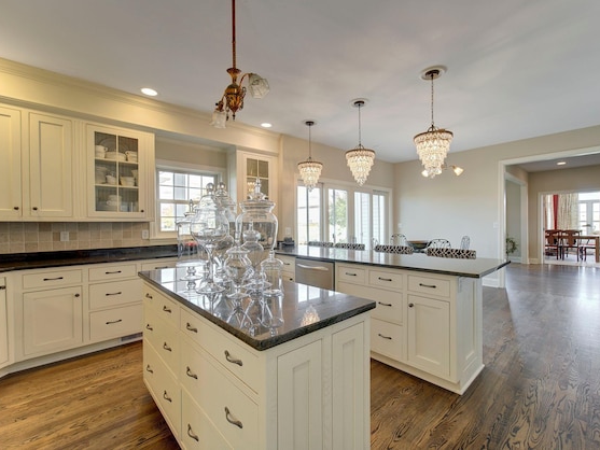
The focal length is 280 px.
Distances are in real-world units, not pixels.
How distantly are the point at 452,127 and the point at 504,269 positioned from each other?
366 cm

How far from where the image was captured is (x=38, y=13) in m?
2.07

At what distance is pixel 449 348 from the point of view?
2.06m

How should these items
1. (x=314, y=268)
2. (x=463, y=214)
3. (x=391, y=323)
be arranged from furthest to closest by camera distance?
(x=463, y=214)
(x=314, y=268)
(x=391, y=323)

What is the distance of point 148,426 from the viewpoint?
1867 millimetres

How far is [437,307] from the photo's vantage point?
2106 millimetres

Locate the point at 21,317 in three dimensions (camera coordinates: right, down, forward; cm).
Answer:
(-245, 81, 262)

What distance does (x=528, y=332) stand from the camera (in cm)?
312

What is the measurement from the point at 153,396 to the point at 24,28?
9.34 ft

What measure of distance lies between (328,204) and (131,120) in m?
3.44

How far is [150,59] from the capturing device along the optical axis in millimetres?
2596

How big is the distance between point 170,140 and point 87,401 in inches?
120

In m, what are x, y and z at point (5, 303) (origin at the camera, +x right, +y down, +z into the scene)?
(-2.48, 0.66, 2.52)

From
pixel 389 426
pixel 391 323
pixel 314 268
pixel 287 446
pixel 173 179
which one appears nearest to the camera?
pixel 287 446

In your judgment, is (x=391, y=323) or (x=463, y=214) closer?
(x=391, y=323)

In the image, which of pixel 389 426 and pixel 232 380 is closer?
pixel 232 380

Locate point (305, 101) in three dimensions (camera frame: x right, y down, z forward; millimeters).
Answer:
(75, -1493, 3440)

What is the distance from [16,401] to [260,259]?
7.42 feet

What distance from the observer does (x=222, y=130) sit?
160 inches

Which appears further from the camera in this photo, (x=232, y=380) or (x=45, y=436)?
(x=45, y=436)

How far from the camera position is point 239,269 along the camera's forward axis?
4.93ft

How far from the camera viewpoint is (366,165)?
3.59 metres

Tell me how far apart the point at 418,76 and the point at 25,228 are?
427 cm
